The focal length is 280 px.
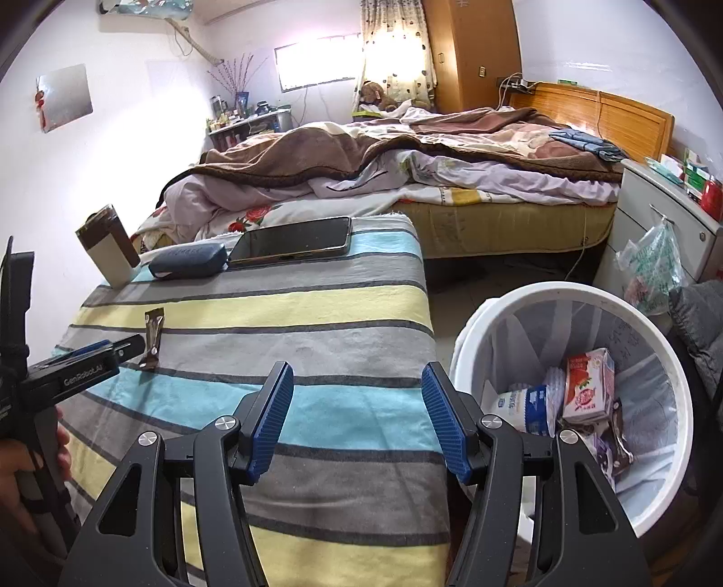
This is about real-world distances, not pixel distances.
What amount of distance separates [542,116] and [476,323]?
59.83 inches

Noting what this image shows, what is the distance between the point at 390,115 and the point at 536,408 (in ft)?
8.006

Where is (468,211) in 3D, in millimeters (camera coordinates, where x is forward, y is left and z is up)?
(657, -299, 231)

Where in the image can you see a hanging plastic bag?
(651, 267)

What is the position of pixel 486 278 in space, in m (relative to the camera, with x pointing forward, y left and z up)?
(0.957, -0.496, 0.080)

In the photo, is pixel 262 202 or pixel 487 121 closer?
pixel 262 202

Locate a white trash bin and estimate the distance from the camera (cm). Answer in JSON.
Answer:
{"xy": [533, 294], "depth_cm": 21.5}

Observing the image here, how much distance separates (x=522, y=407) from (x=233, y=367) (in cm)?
23.7

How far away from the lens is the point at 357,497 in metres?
0.124

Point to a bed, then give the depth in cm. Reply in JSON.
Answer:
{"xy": [407, 167], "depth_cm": 69.3}

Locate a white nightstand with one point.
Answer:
(664,203)

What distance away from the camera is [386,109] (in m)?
2.032

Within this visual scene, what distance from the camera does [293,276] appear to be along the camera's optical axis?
0.288 meters

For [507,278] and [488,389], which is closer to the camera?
[488,389]

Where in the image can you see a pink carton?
(588,389)

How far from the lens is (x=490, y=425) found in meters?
0.073

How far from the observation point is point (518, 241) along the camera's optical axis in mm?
683

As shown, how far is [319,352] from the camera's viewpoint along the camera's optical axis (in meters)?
0.205

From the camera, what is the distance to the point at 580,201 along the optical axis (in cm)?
59.0

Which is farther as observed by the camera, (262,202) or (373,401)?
(262,202)

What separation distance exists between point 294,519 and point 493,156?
3.091ft

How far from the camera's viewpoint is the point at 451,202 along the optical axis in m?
0.658
